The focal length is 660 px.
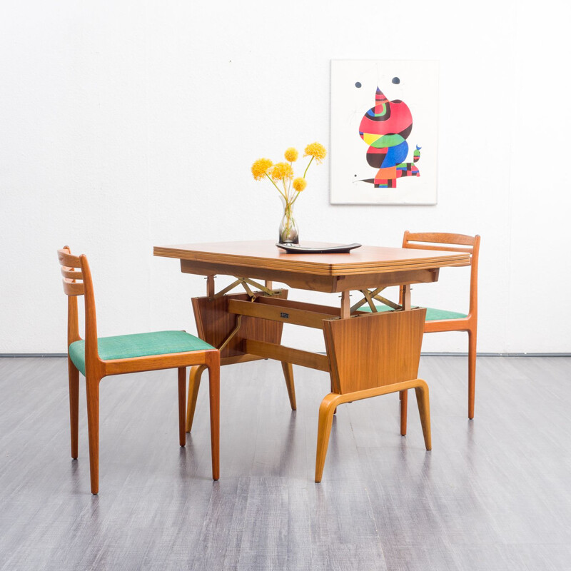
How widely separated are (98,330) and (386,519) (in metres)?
2.65

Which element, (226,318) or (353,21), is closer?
(226,318)

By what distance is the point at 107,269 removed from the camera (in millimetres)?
4059

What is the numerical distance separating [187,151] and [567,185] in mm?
2350

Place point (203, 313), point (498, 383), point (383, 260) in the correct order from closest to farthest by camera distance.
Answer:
point (383, 260)
point (203, 313)
point (498, 383)

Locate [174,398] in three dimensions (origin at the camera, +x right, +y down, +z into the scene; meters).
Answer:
(-0.53, 0.54, 3.15)

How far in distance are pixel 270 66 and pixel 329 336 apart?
2.39 metres

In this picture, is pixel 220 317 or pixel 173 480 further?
pixel 220 317

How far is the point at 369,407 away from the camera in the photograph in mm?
3018

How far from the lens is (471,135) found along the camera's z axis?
402 cm

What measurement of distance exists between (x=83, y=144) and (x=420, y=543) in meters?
3.13

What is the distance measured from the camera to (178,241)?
4.08m

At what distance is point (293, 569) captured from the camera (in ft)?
5.36

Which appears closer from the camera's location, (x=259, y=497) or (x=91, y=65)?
(x=259, y=497)

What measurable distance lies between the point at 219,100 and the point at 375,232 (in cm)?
124

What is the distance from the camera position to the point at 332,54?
395 cm

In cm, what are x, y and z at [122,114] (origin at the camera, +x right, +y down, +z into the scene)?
(-98, -103, 398)

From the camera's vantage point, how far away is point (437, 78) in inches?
156

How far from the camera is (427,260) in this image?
2141mm

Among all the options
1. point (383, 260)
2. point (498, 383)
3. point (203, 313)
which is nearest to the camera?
point (383, 260)

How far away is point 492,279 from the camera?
4109 mm

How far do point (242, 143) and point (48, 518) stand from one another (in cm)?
265

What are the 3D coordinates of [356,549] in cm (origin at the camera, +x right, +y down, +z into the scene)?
(19, 69, 173)
